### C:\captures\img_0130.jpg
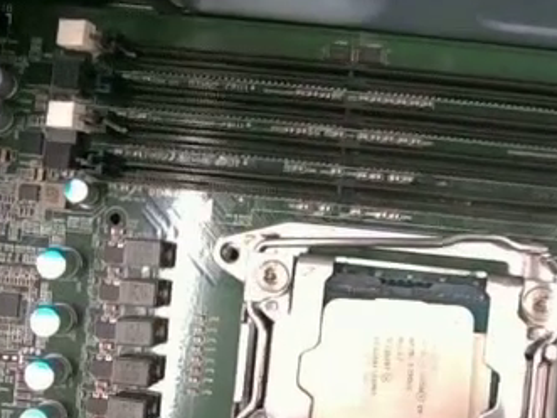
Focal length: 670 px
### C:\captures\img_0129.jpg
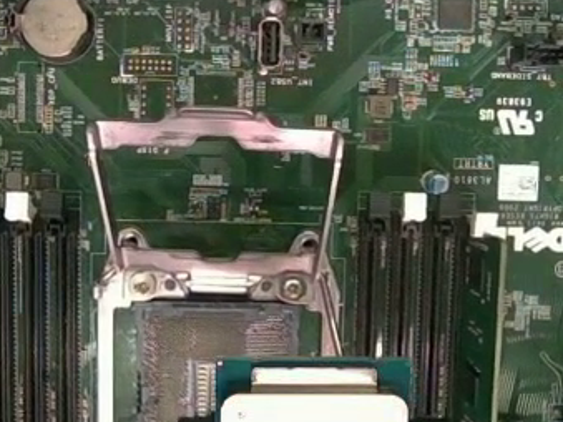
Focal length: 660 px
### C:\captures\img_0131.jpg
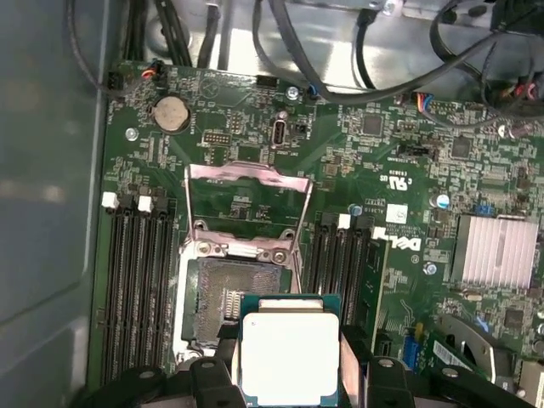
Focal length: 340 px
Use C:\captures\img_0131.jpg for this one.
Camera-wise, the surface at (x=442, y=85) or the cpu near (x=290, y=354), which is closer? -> The cpu near (x=290, y=354).
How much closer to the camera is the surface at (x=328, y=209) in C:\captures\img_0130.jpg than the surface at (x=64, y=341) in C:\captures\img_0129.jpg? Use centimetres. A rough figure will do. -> 3 cm.
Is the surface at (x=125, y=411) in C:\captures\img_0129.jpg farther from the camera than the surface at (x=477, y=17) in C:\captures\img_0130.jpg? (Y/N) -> Y.
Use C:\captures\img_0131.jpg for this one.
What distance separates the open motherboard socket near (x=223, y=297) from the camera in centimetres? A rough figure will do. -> 21 cm.
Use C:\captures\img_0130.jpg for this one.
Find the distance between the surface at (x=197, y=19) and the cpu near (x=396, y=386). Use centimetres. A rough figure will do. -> 11 cm.
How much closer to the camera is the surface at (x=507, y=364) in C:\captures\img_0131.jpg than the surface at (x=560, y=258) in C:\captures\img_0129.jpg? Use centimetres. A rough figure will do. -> 6 cm.
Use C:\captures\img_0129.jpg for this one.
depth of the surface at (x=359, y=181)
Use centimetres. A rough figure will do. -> 21 cm.
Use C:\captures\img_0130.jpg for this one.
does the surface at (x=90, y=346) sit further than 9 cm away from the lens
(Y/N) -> Y.
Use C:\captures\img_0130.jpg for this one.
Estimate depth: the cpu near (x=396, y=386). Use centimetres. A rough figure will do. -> 17 cm.
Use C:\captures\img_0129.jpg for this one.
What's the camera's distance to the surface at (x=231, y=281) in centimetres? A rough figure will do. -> 20 cm.
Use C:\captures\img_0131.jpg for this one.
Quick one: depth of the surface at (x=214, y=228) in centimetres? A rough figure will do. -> 21 cm.
